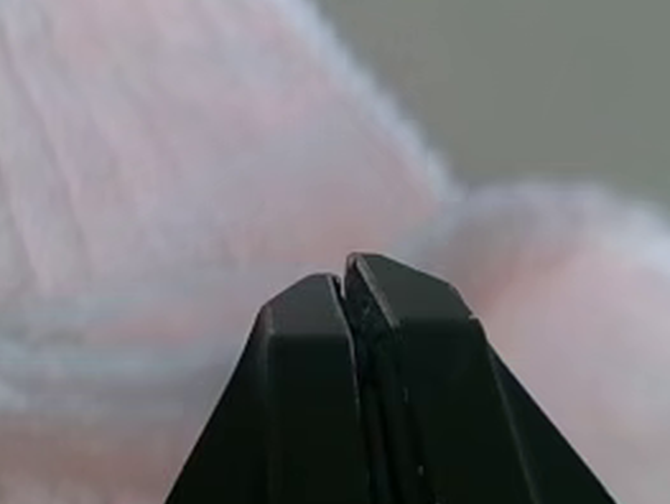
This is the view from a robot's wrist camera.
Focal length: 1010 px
### Which is at less depth: the spot at (276, 126) or the spot at (131, 240)?
Of the two, the spot at (276, 126) and the spot at (131, 240), the one nearest the camera is the spot at (131, 240).

### Measure the spot at (385, 220) to the spot at (276, 126), straight line. (in inches)
The estimated distance from the spot at (276, 126) to the spot at (385, 220) is 1.3 inches.

### Say the depth of the spot at (306, 67). (in inches)
The image puts the spot at (306, 67) at a depth of 9.0 inches.

### I want to know how far the spot at (454, 184) is from the camera. (in inches)
The depth of the spot at (454, 184) is 8.3 inches.

